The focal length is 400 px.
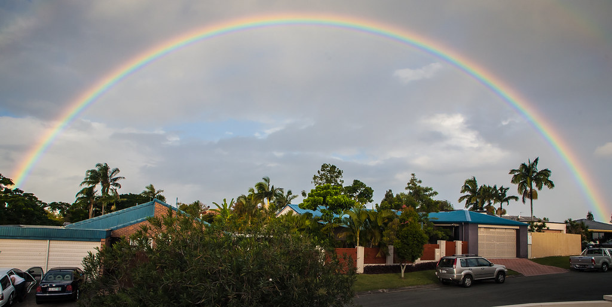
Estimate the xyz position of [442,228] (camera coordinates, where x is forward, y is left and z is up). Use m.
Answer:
(35.91, -12.39, -6.78)

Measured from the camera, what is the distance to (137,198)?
2977 inches

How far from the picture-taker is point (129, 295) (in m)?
5.12

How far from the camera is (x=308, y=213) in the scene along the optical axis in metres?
30.5

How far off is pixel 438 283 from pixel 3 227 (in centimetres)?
2555

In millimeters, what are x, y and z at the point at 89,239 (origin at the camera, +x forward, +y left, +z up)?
(23047, 12578, -5010)

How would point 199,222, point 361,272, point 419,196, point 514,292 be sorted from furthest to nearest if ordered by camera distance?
point 419,196, point 361,272, point 514,292, point 199,222

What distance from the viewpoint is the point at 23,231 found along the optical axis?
22.6m

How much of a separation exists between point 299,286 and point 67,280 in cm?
1575

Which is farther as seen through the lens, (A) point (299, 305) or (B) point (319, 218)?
(B) point (319, 218)

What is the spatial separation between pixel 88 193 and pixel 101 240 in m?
49.0

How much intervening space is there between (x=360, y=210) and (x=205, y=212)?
19315 millimetres

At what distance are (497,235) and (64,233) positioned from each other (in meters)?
33.9

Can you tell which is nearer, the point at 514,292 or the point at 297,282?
the point at 297,282

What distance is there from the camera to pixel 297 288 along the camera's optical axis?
5207 mm

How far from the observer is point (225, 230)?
5992mm

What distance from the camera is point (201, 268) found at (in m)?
5.02

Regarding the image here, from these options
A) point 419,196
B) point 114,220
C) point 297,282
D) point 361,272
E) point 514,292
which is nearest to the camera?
point 297,282

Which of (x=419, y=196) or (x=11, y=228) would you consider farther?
(x=419, y=196)

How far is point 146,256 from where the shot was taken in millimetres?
5672

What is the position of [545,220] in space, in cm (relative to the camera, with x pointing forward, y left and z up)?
(5388, -3257, -911)

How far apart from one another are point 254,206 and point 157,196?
139ft

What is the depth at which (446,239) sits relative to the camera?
3456 cm
